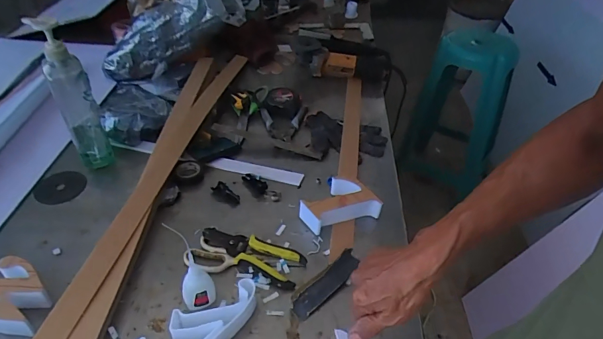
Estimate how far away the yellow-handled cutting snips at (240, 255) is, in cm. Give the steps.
Endpoints: (200, 237), (295, 284)
Actual size ≈ 17.3 cm
Apparent size = sqrt((295 - 200)^2 + (284 - 237)^2) = 106 px
Focal length ≈ 400 px
Distance from the camera = focal length * actual size / apparent size = 400 * 17.3 / 106 = 65.3 cm
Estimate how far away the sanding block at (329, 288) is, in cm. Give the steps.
Endpoints: (295, 313), (354, 256)
Actual size ≈ 12.4 cm
Apparent size = sqrt((354 - 295)^2 + (313 - 256)^2) = 82 px
Distance from the camera = focal length * actual size / apparent size = 400 * 12.4 / 82 = 60.5 cm
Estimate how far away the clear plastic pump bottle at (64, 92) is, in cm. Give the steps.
Endpoints: (40, 17), (105, 166)
Actual size ≈ 29.6 cm
Apparent size = sqrt((105 - 40)^2 + (166 - 17)^2) = 163 px
Distance from the camera = focal length * actual size / apparent size = 400 * 29.6 / 163 = 72.6 cm
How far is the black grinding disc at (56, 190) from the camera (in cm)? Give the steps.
Endpoints: (33, 195), (87, 179)
Actual size ≈ 10.8 cm
Apparent size = sqrt((87 - 33)^2 + (195 - 179)^2) = 56 px
Distance from the camera = focal length * actual size / apparent size = 400 * 10.8 / 56 = 77.1 cm
